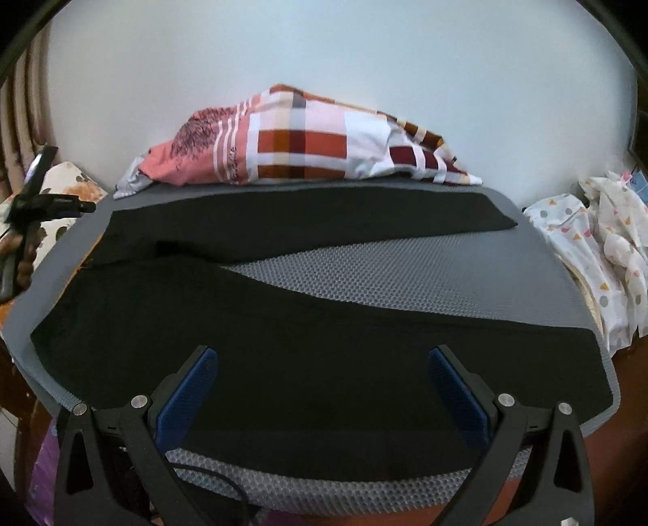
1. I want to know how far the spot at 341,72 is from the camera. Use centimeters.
Roughly 44.2 cm from the viewpoint.
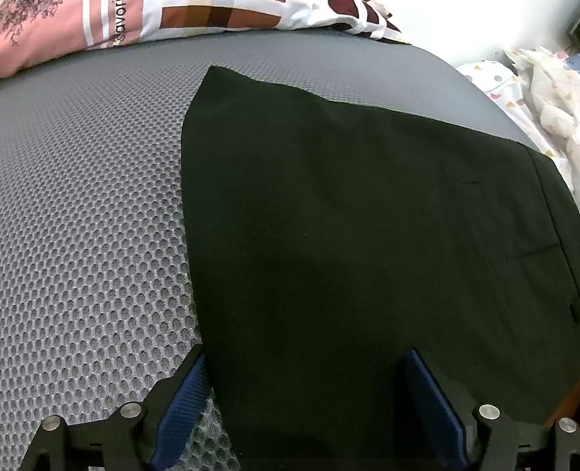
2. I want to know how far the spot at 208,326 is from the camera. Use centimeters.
Roughly 12.0 cm from the viewpoint.
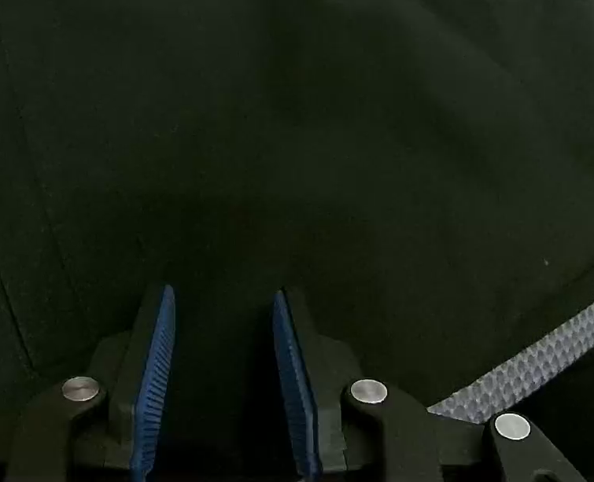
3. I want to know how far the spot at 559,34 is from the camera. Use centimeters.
Roughly 23.3 cm from the viewpoint.
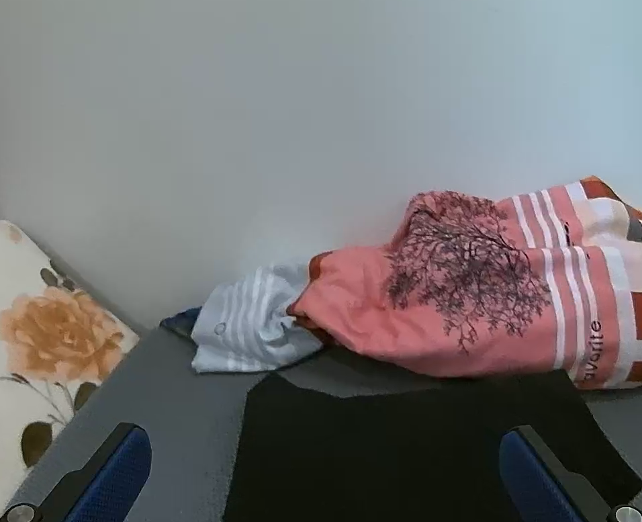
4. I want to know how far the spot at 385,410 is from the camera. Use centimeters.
Roughly 33.4 cm from the viewpoint.
